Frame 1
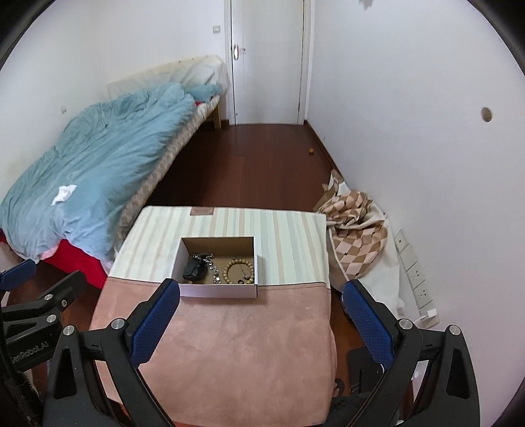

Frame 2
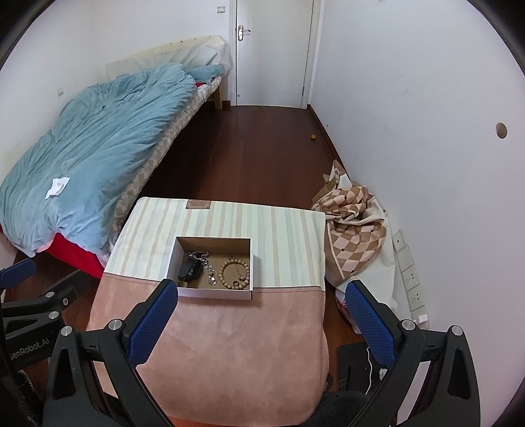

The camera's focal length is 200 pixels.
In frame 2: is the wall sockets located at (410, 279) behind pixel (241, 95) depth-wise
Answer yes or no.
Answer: no
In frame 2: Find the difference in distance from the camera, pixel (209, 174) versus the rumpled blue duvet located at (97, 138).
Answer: about 712 millimeters
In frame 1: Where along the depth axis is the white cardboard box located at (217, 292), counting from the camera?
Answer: about 393 millimeters
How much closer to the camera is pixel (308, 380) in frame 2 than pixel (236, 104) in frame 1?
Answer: 1826 millimeters
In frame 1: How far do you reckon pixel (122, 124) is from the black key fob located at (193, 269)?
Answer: about 1433 millimeters
